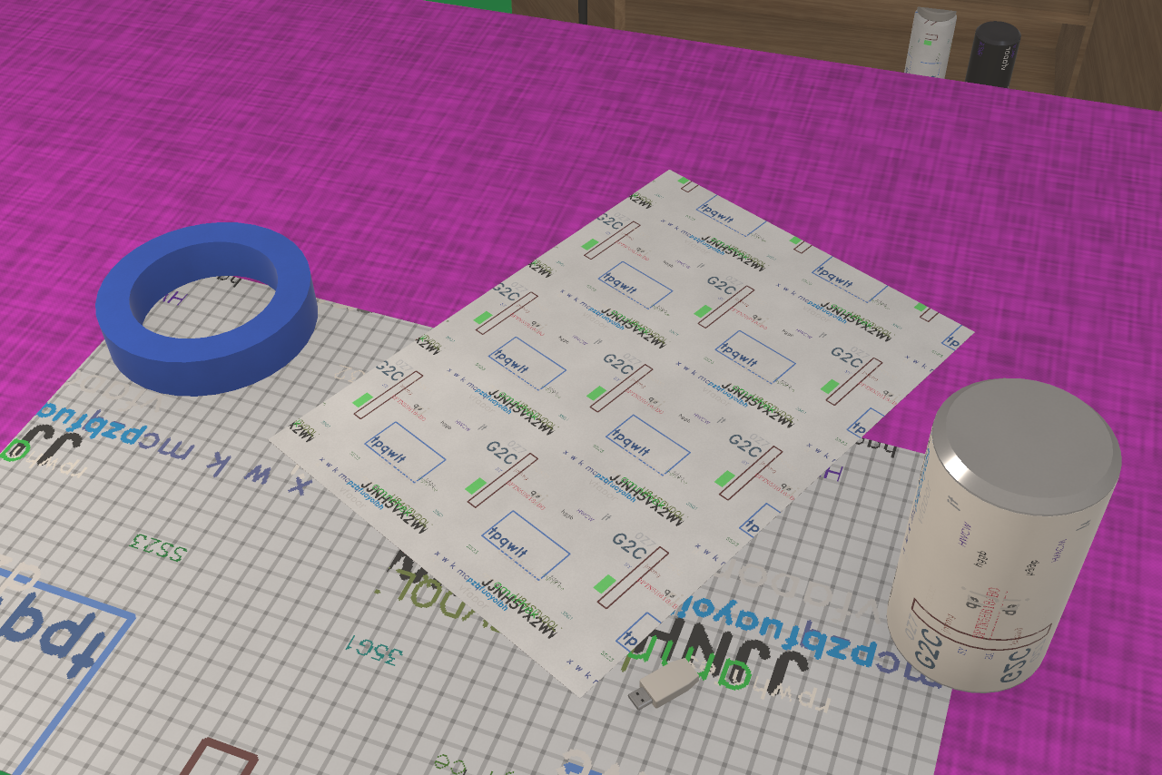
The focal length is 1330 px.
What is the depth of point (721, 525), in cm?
60.3
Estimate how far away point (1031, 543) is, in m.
0.465
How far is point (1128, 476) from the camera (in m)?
0.620
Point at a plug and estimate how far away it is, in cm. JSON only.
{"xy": [664, 684], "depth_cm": 53.9}
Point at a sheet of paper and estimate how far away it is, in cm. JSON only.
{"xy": [619, 418], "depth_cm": 65.1}
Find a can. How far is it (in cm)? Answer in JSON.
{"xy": [999, 531], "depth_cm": 46.5}
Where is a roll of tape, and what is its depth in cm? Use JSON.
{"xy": [215, 354], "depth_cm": 65.3}
